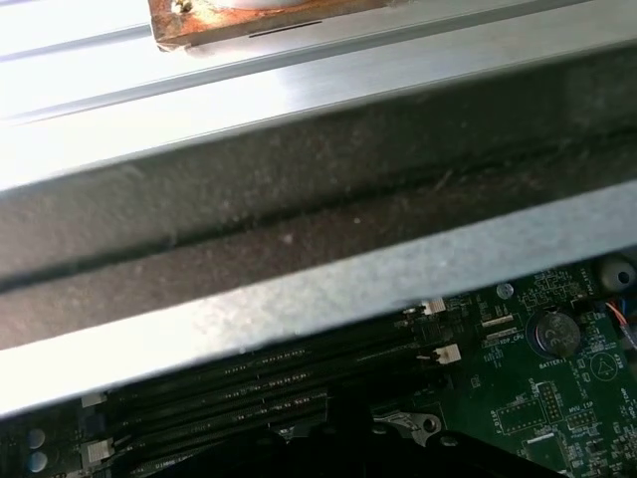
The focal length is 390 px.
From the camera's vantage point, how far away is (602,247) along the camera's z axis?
0.115ft

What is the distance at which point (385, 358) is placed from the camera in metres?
0.17

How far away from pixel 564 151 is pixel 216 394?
0.17 meters

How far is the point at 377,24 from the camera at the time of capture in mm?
233

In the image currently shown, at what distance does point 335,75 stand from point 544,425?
0.21m

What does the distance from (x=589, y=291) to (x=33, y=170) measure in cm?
29.4

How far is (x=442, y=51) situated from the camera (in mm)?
230

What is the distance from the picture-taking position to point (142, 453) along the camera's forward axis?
165 mm

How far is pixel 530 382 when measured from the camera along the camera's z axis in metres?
0.17

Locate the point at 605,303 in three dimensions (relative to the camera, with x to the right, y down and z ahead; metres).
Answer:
(0.122, 0.025, 0.166)

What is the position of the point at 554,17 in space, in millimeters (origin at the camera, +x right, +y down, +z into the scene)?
(143, -137, 236)

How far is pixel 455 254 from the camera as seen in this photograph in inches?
1.36

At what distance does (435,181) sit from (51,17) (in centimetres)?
29.1

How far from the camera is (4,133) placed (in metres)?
0.22

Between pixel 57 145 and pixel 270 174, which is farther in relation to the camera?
pixel 57 145

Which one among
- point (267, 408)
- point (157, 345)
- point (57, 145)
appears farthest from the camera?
point (57, 145)

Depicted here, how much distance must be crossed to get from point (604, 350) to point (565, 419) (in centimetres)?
3.7

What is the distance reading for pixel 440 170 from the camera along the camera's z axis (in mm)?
35

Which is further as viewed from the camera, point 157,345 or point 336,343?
point 336,343

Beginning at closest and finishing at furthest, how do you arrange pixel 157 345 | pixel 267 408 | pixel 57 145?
pixel 157 345, pixel 267 408, pixel 57 145

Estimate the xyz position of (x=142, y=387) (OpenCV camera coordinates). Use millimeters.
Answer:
(-77, 63, 170)

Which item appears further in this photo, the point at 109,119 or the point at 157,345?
the point at 109,119

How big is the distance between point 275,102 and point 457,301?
14.5 cm
